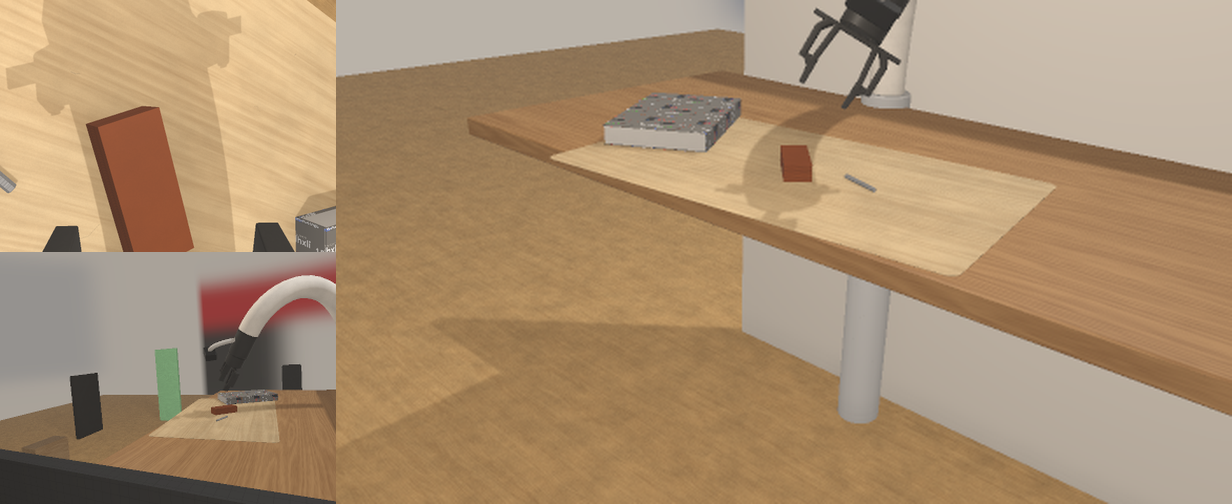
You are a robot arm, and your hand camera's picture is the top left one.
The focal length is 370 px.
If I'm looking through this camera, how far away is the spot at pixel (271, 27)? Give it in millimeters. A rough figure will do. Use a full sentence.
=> The camera's distance to the spot at pixel (271, 27) comes out to 264 millimeters.
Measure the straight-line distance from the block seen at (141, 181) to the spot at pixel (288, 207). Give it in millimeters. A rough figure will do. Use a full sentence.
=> The Euclidean distance from the block seen at (141, 181) to the spot at pixel (288, 207) measures 141 millimeters.
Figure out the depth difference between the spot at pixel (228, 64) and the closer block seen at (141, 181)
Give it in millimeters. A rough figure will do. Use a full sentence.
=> Taking the block seen at (141, 181) as the reference, the spot at pixel (228, 64) is farther away by 49 millimeters.
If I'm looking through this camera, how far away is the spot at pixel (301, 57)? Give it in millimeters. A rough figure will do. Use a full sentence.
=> The z-distance from the camera to the spot at pixel (301, 57) is 280 millimeters.
